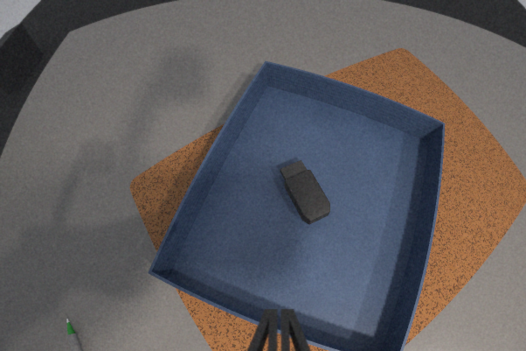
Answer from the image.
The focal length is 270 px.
Would the tray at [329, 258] remain out ahead of the end effector after it moves 6.1 cm forward?

Yes

Would moving the gripper 8 cm in its pointing direction leave it still before the spot at [331, 276]?

Yes

How far must the jaws travel forward to reach the level of the plug? Measure in cm.

14.5 cm along the approach axis.

Break down the path from the hand to the spot at [13, 339] into its three gripper-frame parts. Measure in cm.

To get to the spot at [13, 339]: 31.1 cm to the left, 14.8 cm down and 4.2 cm forward.

